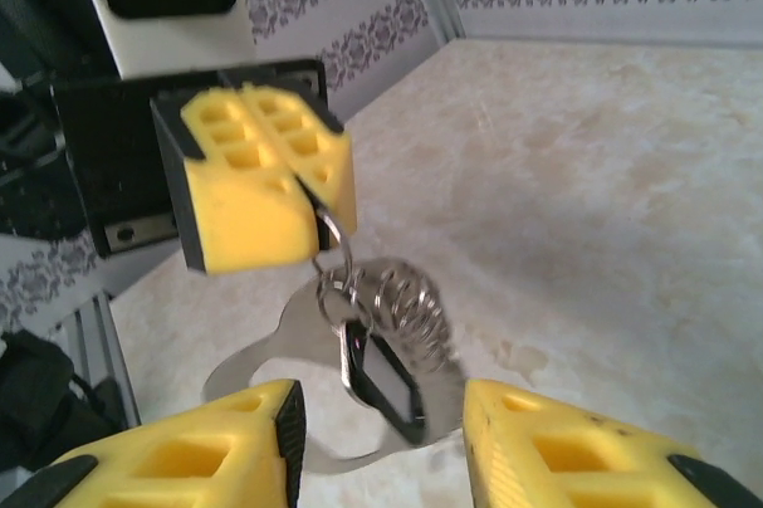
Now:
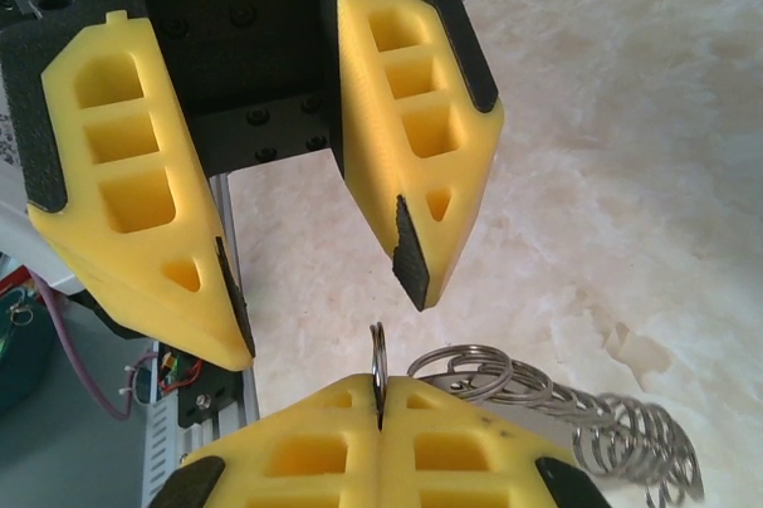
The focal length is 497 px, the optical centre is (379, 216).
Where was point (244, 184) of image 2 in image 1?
[130, 307]
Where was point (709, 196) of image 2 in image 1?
[546, 238]
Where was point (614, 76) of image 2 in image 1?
[461, 170]
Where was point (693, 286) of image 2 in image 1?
[550, 300]
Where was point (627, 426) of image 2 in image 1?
hidden
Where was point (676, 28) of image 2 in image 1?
[498, 134]
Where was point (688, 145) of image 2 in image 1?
[523, 207]
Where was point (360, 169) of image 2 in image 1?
moved
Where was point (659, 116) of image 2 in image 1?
[499, 191]
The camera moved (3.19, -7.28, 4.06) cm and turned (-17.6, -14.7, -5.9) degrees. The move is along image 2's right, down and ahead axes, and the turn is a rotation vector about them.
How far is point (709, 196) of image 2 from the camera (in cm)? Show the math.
Same point in image 1: (546, 238)
Lens distortion: small
Without the rotation = (546, 238) rotated by (17.6, 14.7, 5.9) degrees = (719, 102)
Parallax in y = 102 - 196 = -94 px
Pixels from centre = 102 - 216 = -114 px
Depth = (focal length × move down - pixels from centre × move ahead) / parallax = (497 × (-7.28) - (-114) × 4.06) / (-94) = (-3618.16 - (-462.84)) / (-94) = -3155.32 / (-94) = 33.6 cm
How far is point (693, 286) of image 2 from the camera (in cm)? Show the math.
Same point in image 1: (550, 300)
Lens distortion: small
Without the rotation = (550, 300) rotated by (17.6, 14.7, 5.9) degrees = (705, 173)
Parallax in y = 173 - 286 = -113 px
Pixels from centre = 173 - 216 = -43 px
Depth = (focal length × move down - pixels from centre × move ahead) / parallax = (497 × (-7.28) - (-43) × 4.06) / (-113) = (-3618.16 - (-174.58)) / (-113) = -3443.58 / (-113) = 30.5 cm
